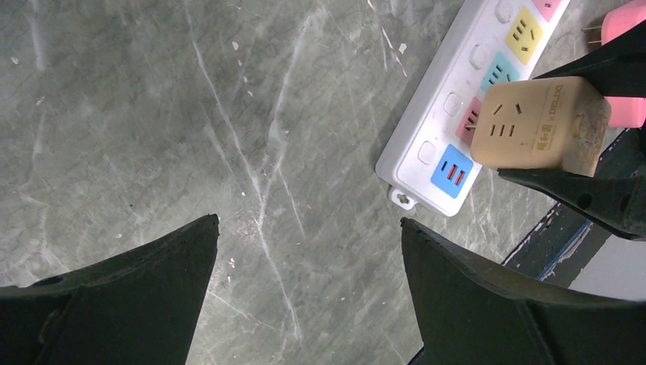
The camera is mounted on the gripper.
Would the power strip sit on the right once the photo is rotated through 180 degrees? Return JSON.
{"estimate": "no"}

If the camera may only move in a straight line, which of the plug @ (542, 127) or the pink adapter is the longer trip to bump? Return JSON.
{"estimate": "the pink adapter"}

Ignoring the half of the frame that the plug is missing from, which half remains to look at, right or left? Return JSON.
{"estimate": "right"}

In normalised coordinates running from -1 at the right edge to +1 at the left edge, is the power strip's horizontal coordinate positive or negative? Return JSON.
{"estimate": "negative"}

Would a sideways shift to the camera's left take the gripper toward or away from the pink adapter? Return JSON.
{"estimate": "away from"}

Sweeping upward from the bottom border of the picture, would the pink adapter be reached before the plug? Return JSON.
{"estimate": "no"}

